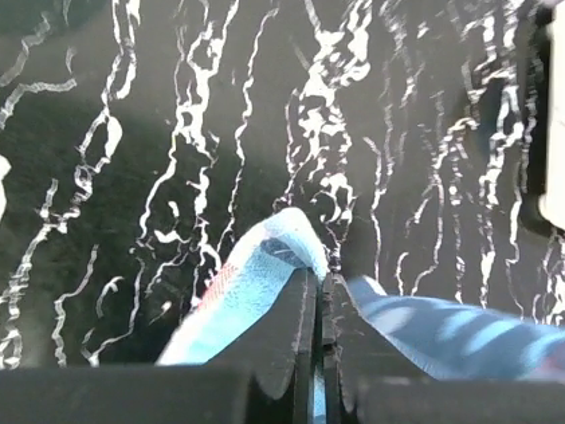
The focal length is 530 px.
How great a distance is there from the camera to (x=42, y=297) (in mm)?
333

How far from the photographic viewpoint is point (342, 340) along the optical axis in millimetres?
93

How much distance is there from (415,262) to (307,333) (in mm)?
391

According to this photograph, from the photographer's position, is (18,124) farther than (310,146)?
No

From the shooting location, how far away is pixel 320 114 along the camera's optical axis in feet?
1.462

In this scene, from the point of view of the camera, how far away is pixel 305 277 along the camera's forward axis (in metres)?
0.136

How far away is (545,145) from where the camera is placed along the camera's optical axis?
584 mm

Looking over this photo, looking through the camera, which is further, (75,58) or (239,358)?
(75,58)

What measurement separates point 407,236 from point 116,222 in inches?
9.89

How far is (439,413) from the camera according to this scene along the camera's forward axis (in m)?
0.031

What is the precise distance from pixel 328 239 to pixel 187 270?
4.75 inches

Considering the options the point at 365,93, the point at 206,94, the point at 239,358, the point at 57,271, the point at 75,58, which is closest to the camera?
the point at 239,358

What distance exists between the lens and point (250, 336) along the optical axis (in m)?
0.096

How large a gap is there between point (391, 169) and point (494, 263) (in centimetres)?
15.6

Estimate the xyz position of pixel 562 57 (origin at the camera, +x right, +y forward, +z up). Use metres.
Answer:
(0.319, 0.569, 0.176)

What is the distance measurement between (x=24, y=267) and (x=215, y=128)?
0.160 meters

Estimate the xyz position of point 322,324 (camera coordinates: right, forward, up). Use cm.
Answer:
(0.8, 10.6, -2.3)

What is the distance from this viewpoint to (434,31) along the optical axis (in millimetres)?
524

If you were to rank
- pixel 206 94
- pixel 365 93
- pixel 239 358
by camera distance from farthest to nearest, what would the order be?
pixel 365 93 > pixel 206 94 > pixel 239 358

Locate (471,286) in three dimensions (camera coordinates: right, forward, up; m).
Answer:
(0.187, 0.500, -0.073)

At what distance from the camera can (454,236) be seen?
49.7cm

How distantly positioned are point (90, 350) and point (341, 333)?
0.286 metres

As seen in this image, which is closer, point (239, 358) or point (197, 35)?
point (239, 358)
